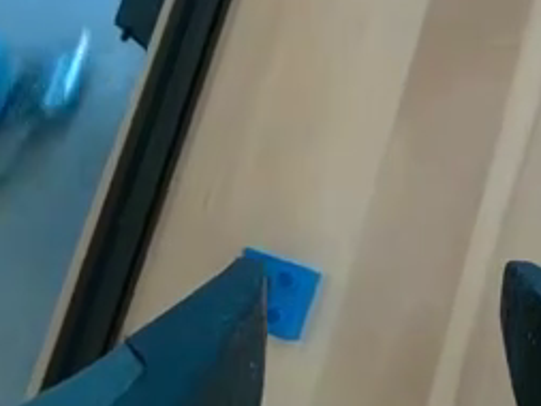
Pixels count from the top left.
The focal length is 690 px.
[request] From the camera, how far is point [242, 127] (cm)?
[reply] 34.5
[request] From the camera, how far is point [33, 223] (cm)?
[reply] 136.6
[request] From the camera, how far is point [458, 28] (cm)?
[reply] 31.9
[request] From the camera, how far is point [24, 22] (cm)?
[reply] 148.0
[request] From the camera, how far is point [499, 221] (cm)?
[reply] 29.7
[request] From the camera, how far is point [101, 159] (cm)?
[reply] 134.6
